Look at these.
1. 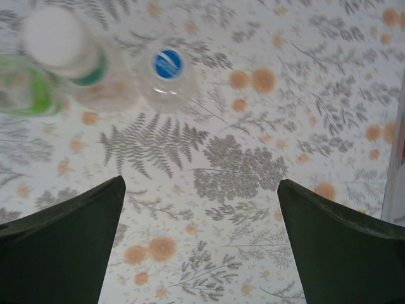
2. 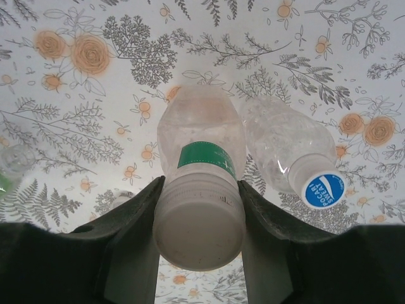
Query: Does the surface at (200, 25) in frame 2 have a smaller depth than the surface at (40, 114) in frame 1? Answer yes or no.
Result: Yes
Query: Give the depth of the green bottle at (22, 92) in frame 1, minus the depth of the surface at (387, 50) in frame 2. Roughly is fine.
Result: 0.05 m
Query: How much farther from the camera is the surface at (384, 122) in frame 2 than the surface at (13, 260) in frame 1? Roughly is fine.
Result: 0.25 m
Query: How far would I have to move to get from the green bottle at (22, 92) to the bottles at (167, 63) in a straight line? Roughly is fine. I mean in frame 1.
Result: 0.25 m
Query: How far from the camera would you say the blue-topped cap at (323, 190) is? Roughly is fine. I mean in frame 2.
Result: 0.16 m
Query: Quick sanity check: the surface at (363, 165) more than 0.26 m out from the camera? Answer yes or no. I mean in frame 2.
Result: Yes
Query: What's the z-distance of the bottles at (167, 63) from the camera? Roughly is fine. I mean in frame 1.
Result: 0.21 m
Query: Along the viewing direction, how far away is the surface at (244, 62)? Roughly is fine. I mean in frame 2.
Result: 0.28 m
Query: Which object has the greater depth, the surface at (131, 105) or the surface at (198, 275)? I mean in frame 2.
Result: The surface at (198, 275)
